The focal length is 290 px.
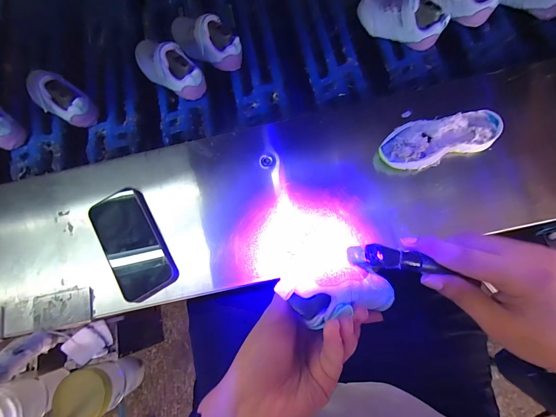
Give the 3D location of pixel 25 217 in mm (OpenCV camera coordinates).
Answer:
(-406, 14, 459)

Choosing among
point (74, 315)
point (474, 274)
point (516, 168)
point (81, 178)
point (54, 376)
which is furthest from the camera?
point (516, 168)

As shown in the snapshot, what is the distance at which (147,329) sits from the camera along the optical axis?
552mm

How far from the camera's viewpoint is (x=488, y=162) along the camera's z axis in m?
0.58

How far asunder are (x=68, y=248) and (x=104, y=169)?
0.13 m

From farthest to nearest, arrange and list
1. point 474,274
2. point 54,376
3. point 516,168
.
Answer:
point 516,168 → point 54,376 → point 474,274

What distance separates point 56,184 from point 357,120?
0.51 metres

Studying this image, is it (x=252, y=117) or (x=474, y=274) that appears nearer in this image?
(x=474, y=274)

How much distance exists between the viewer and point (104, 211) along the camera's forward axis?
437 mm

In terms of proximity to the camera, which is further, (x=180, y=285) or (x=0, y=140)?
(x=0, y=140)

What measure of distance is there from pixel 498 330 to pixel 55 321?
0.54m

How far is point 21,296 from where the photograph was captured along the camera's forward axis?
16.92 inches

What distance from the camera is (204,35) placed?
1.617ft

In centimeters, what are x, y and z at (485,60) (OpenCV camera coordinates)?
(37.0, -26.4, 50.9)

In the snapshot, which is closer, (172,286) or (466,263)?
(466,263)

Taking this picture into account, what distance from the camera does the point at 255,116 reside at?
507 millimetres

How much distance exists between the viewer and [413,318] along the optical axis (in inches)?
18.29

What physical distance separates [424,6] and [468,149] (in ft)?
0.81

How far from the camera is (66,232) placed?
0.45 metres

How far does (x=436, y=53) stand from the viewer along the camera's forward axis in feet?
1.70

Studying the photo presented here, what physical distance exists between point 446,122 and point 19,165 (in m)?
0.72

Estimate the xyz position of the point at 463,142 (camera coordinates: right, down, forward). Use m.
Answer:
(0.269, -0.095, 0.413)

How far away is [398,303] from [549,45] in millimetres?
528
